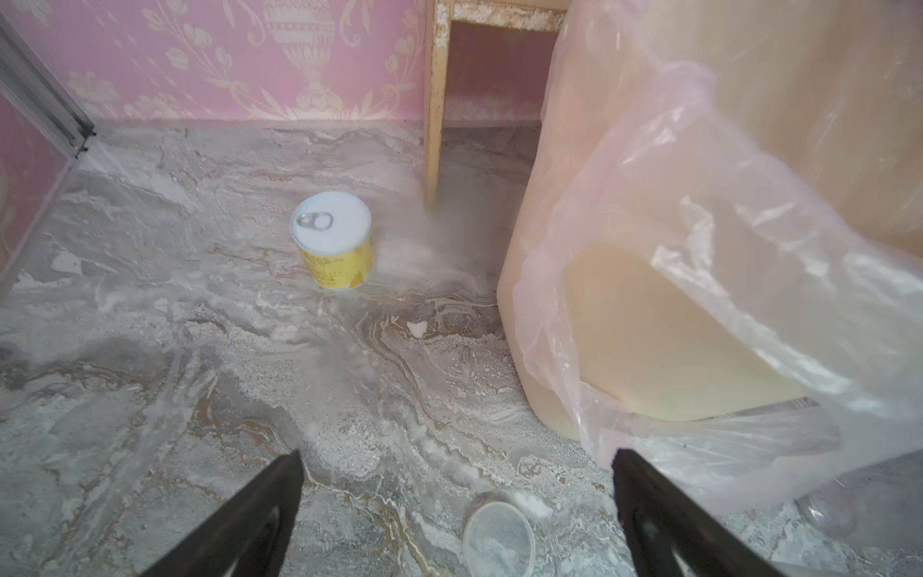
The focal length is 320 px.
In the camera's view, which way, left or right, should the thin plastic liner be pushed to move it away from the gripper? Right
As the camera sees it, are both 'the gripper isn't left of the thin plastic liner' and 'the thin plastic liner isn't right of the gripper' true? No
